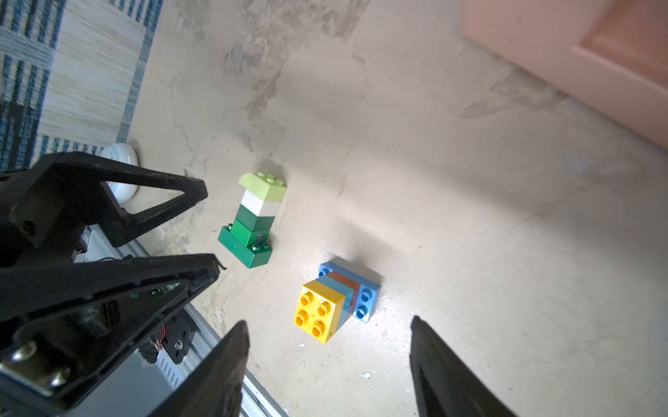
(1) Which side of the light blue brick at (370, 288) are the jaws on in the picture, left or right?
Solution: left
(2) Is the yellow brick at (321, 301) located at a straight-line distance greater than 8 in from the gripper's fingertips?
Solution: no
(3) Would going 3 in forward take the gripper's fingertips beyond the light blue brick at (370, 288)?
Solution: no
